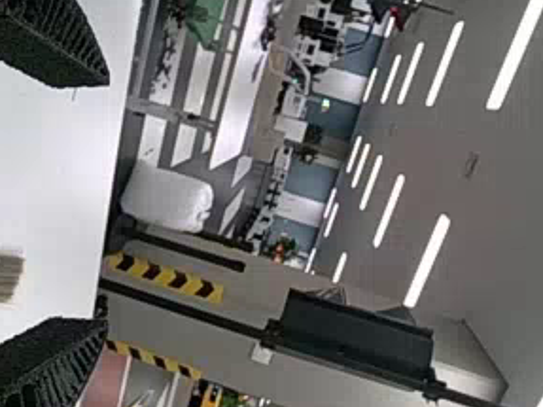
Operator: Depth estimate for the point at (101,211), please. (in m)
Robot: 0.66 m
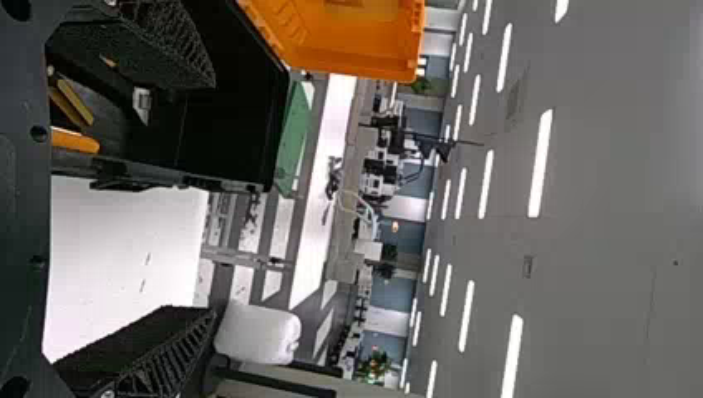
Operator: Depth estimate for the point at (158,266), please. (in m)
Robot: 0.52 m
